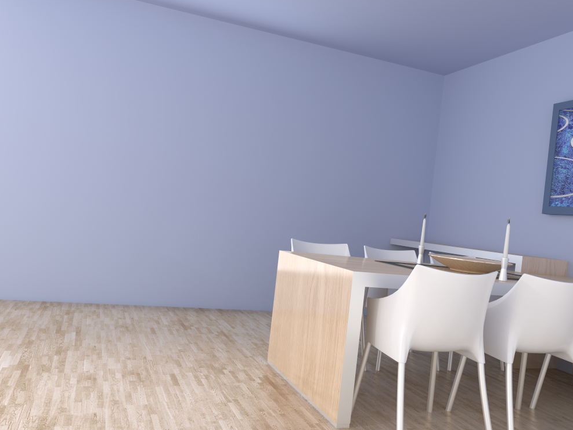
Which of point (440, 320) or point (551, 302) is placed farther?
point (551, 302)

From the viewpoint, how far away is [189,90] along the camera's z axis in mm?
4740

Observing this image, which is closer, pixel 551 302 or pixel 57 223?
pixel 551 302

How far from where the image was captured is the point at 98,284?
14.8 ft

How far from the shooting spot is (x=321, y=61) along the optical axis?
5.19m

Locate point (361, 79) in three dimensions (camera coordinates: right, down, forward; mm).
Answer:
(786, -1414, 5359)

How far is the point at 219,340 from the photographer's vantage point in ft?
12.1

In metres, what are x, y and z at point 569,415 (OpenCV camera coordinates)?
(1.59, 1.13, 2.89)

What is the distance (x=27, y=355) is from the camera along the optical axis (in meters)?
2.89

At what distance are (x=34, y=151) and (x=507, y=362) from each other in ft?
12.7

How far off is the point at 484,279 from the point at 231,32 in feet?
11.7

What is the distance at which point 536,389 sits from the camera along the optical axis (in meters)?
2.93

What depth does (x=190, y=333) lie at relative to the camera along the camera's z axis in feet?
12.5

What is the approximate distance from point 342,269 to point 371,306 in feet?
0.76

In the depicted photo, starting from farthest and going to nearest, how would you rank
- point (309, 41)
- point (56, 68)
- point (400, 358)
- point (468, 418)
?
point (309, 41)
point (56, 68)
point (468, 418)
point (400, 358)

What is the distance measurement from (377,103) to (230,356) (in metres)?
3.24

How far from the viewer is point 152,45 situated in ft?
15.1

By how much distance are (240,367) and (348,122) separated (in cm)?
303

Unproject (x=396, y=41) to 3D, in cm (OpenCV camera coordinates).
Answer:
(104, -163, 484)

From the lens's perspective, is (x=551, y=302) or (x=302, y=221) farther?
(x=302, y=221)

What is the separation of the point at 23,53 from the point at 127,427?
3.44 m

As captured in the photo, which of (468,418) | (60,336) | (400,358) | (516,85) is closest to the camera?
(400,358)

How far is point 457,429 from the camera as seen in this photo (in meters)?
2.49
